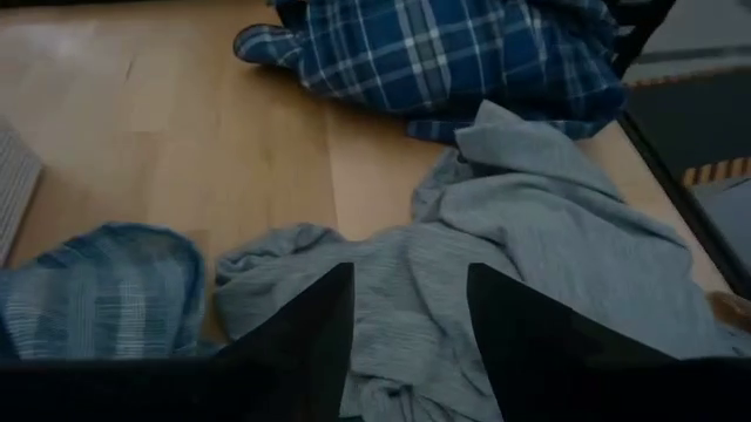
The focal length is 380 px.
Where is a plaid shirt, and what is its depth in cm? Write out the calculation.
Location: (411, 58)
Edge pixels: (295, 71), (611, 71)
Span in the image = 611 - 295 = 316 px
Physical span ~ 23.2 cm
Depth = focal length * physical span / span in the image = 380 * 23.2 / 316 = 27.9 cm
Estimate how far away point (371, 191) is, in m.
0.278
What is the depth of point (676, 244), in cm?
20.0
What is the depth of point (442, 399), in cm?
17.3
